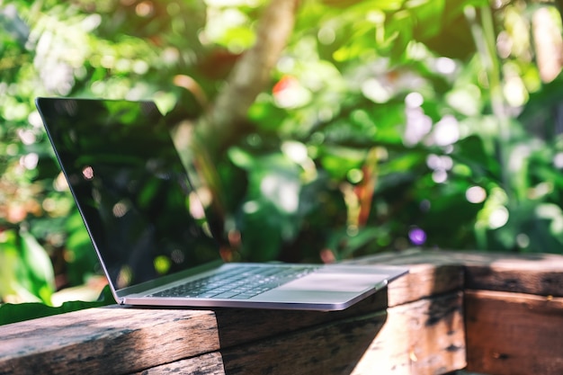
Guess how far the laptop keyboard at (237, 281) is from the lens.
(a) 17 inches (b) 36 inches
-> b
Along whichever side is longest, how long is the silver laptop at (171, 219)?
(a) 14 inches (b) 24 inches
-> a
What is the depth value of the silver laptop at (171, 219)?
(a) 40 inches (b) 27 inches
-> a
